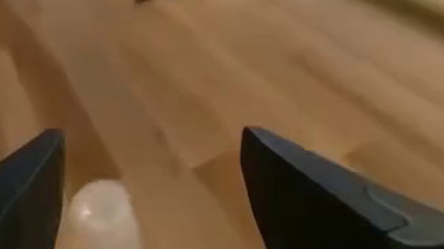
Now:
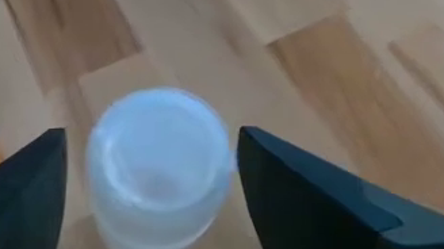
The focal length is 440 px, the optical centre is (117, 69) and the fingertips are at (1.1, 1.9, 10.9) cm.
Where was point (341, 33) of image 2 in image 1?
[236, 159]
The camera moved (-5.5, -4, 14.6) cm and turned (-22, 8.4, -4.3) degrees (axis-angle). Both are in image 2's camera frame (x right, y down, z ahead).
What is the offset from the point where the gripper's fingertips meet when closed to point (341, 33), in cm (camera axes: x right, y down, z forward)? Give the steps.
Match in image 1: (236, 159)
Lens distortion: small
Corrected for the turn = (236, 159) rotated by (22, -8.4, 4.3) degrees = (167, -6)
Parallax in x = 167 − 341 = -174 px
Pixels from centre = 167 − 117 = 50 px
Depth = (focal length × move right − pixels from centre × move ahead) / parallax = (440 × (-5.5) − 50 × 14.6) / (-174) = (-2420 − 730) / (-174) = -3150 / (-174) = 18.1 cm
Right of the camera = (x − centre x) × depth / focal length = (341 − 117) × 18.1 / 440 = 9.2 cm
Down from the camera = (y − centre y) × depth / focal length = (33 − 69) × 18.1 / 440 = -1.5 cm
From the fingertips = (right, down, depth) − fingertips = (9.2, -1.5, 18.1) − (1.1, 1.9, 10.9) = (8.1, -3.4, 7.2) cm
Between the fingers? no
